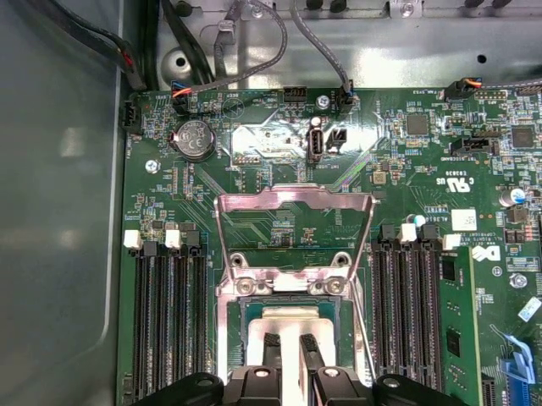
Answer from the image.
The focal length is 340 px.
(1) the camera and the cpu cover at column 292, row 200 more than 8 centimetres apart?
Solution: Yes.
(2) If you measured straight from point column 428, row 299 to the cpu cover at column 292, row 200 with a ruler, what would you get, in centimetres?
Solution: 8.6 centimetres.
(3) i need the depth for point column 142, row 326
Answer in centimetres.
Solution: 17.3 centimetres.
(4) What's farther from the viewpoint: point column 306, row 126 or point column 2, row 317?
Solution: Point column 306, row 126.
